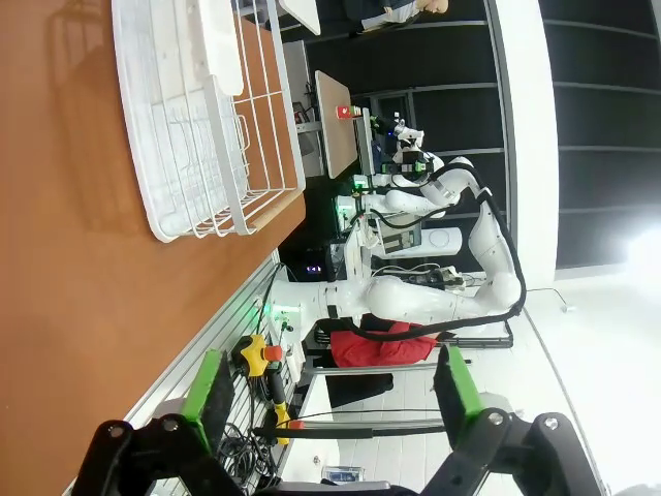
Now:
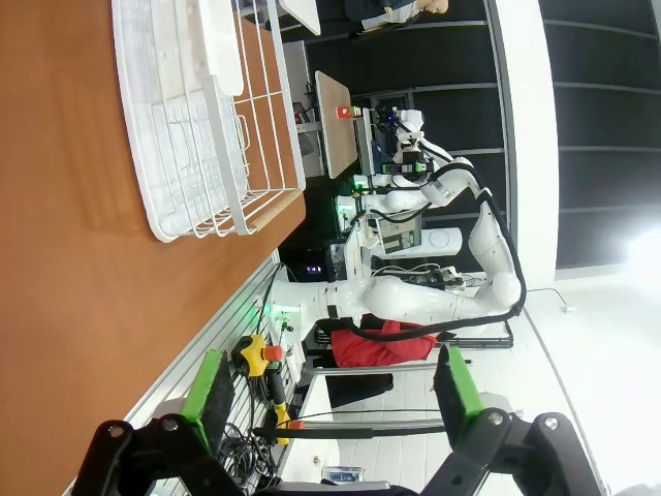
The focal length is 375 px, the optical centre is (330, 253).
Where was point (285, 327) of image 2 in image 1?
[285, 326]
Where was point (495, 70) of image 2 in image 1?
[495, 70]
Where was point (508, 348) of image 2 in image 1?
[508, 348]
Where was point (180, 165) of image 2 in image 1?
[180, 166]
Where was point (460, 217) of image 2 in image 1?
[459, 217]
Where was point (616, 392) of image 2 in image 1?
[615, 392]
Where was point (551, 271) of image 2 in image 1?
[550, 271]
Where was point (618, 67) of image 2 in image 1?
[618, 67]
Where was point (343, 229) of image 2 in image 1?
[343, 229]
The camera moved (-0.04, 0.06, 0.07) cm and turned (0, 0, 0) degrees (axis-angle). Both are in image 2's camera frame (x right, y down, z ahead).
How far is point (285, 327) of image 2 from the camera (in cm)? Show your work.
Match in image 1: (285, 326)
Lens distortion: small
Without the rotation = (285, 326) rotated by (0, 0, 0) degrees = (285, 326)
Parallax in y = 326 - 327 = -1 px, too small to triangulate
Depth by eye ≈ 107.6 cm
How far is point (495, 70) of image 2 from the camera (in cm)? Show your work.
Match in image 1: (495, 70)
Lens distortion: too large to triangulate
Depth by eye ≈ 322.7 cm
